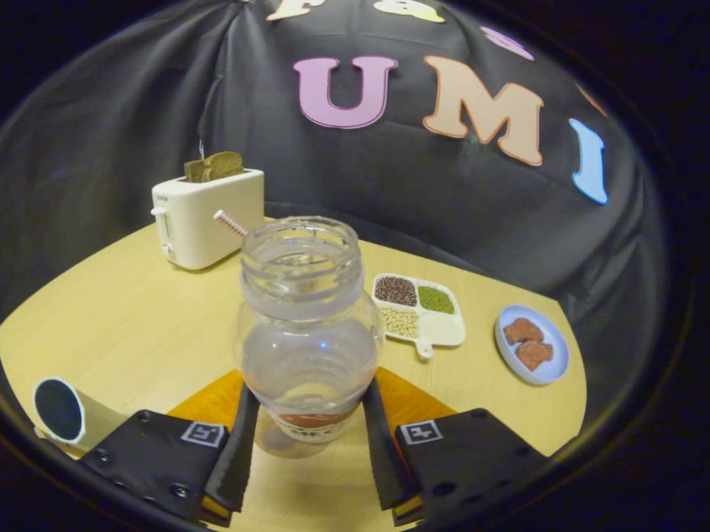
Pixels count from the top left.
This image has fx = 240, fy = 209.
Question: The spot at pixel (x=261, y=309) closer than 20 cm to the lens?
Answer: Yes

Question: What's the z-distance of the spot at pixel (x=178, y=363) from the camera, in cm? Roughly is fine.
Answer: The camera is 20 cm from the spot at pixel (x=178, y=363).

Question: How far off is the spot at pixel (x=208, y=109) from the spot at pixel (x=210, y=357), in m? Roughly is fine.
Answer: roughly 1.03 m

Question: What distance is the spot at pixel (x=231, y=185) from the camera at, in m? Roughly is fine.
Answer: Estimated at 0.37 m.

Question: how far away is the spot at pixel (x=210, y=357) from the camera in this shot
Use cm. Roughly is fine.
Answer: Close to 22 cm.

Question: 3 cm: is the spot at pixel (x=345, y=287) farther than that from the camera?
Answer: Yes

